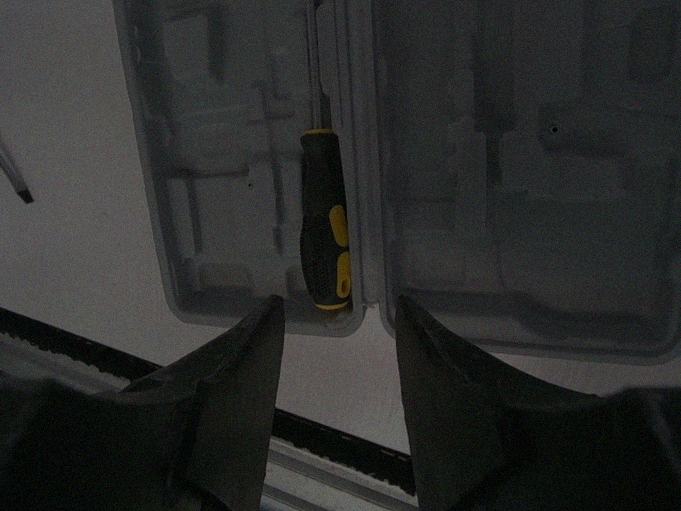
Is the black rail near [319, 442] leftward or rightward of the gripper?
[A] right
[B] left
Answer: B
